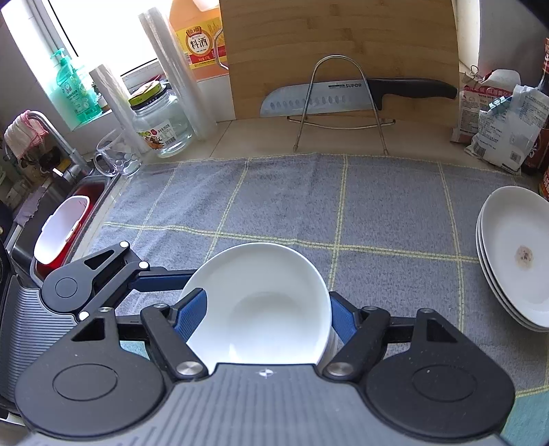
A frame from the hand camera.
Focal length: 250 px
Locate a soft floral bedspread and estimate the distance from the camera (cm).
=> I can't spot any soft floral bedspread.
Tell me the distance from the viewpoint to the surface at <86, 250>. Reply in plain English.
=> 39.8 cm from the camera.
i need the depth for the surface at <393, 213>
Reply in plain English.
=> 28.2 cm from the camera.
